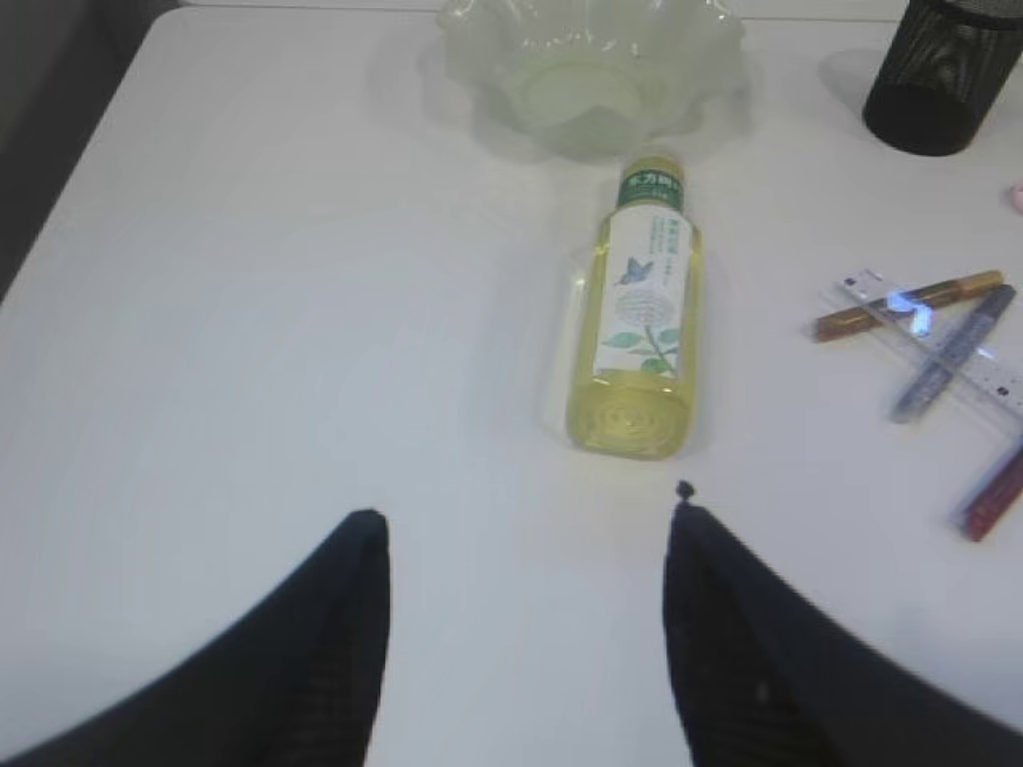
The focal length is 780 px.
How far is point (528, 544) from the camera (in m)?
0.373
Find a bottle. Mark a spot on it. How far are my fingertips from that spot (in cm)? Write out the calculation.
Where the fingertips would meet: at (527, 564), depth ≈ 12.0 cm
Bottle: at (633, 382), depth ≈ 36.1 cm
Ahead = object depth - fingertip depth = 36.1 - 12.0 = 24.1 cm
Right of the fingertips ≈ 5.4 cm
Down from the fingertips ≈ -2.0 cm
Distance = √(ahead² + right² + down²) = √(24.1² + 5.4² + (-2.0)²) = 24.8 cm
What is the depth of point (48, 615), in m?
0.347
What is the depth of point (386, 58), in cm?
62.3
